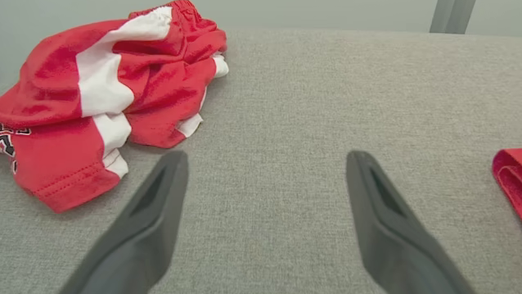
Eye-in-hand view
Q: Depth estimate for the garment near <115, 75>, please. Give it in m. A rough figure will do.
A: about 0.29 m
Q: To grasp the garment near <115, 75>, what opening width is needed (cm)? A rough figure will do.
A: about 9 cm
